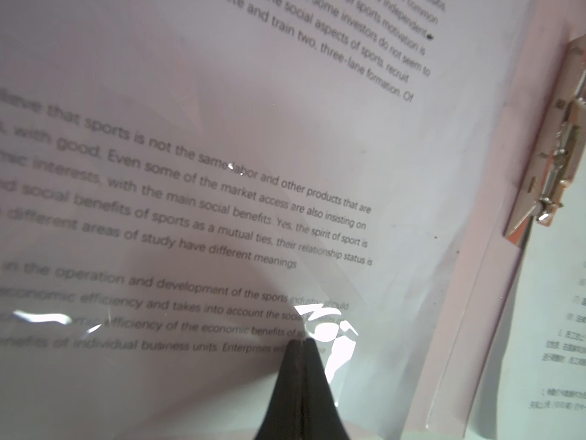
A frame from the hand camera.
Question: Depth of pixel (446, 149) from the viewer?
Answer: About 0.10 m.

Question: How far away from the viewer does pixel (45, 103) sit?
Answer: Roughly 0.06 m from the viewpoint.

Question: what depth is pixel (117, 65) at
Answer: About 0.07 m from the camera.

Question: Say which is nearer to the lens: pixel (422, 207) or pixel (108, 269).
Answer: That would be pixel (108, 269).

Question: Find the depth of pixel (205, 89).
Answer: Somewhere near 0.07 m.

